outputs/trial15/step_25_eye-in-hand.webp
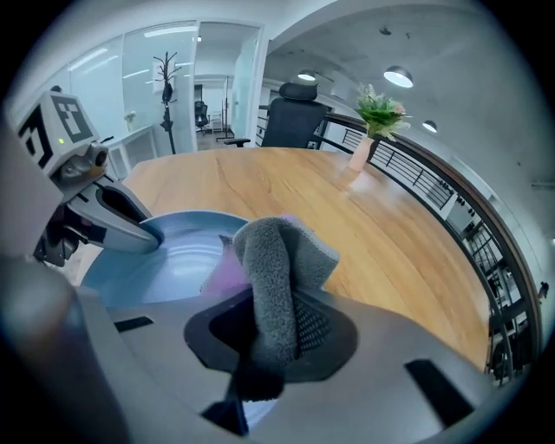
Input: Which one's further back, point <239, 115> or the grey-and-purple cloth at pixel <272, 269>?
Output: Point <239, 115>
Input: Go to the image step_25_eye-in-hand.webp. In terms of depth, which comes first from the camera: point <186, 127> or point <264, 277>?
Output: Point <264, 277>
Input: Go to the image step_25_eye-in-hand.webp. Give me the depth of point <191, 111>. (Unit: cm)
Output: 147.4 cm
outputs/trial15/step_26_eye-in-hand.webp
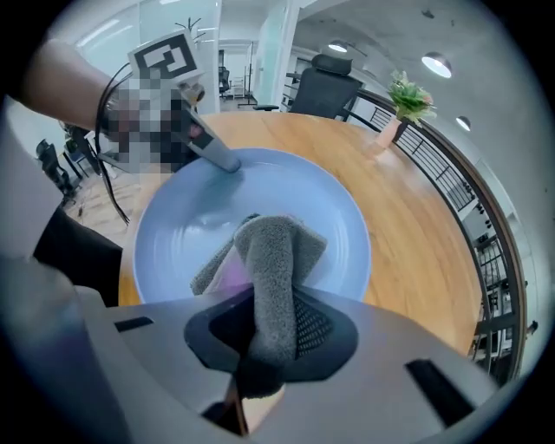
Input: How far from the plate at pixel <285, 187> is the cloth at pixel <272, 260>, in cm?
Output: 12.6 cm
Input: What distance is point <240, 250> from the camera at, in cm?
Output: 10.3 cm
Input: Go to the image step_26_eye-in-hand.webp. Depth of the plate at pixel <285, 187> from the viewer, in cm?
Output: 18.9 cm
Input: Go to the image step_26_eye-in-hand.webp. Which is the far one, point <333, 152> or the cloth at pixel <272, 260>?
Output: Point <333, 152>
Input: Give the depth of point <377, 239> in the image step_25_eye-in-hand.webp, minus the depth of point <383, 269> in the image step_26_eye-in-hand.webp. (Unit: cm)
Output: 5.1 cm
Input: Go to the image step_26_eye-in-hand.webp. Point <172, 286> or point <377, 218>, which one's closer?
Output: Point <172, 286>
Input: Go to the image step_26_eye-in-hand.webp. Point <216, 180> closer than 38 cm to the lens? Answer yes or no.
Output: Yes
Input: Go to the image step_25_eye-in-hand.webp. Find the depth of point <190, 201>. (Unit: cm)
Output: 19.5 cm
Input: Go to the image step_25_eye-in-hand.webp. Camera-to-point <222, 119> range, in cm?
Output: 354.5 cm
